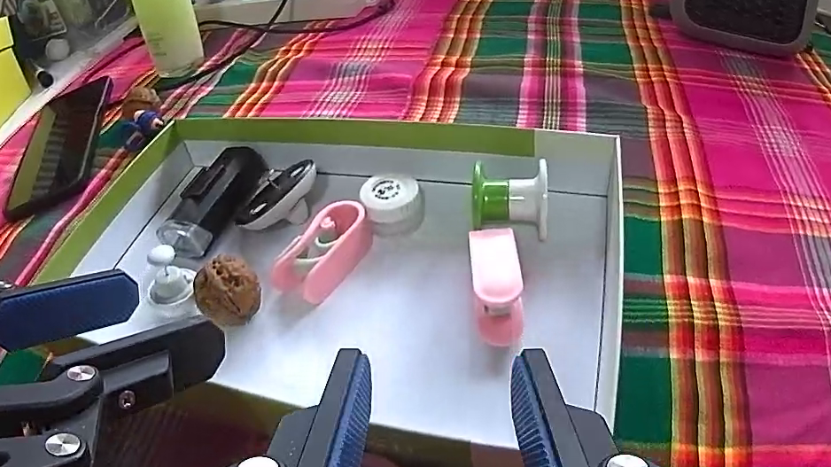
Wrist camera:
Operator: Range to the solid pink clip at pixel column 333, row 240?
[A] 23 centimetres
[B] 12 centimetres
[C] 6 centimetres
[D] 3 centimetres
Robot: A
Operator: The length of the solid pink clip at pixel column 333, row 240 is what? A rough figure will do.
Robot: 5 centimetres
